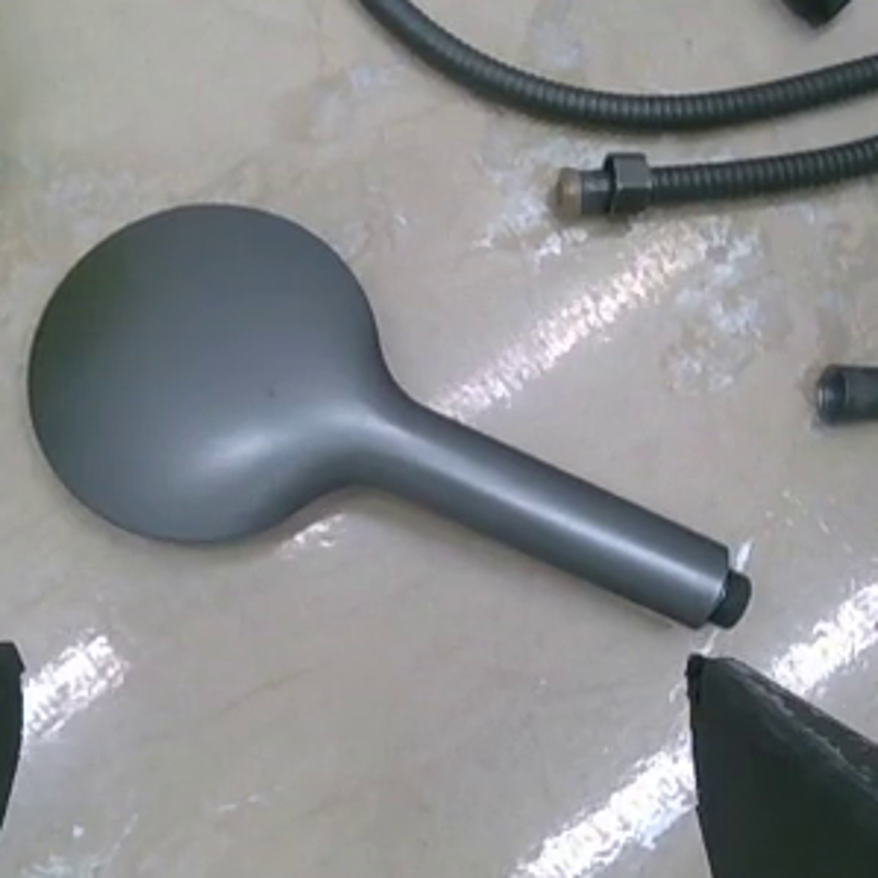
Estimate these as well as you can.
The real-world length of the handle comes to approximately 135 millimeters.
